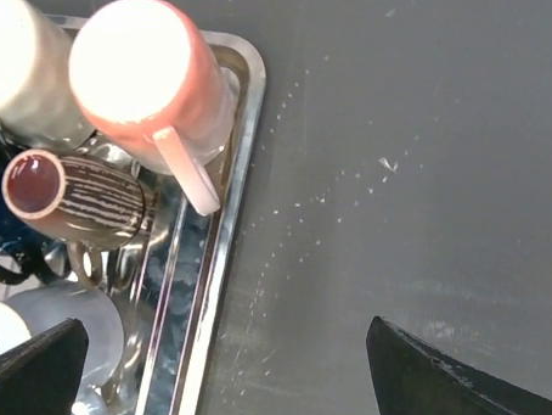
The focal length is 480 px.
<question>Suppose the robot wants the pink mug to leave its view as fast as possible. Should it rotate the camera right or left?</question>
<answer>right</answer>
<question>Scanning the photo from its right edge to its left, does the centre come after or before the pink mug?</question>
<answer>before</answer>
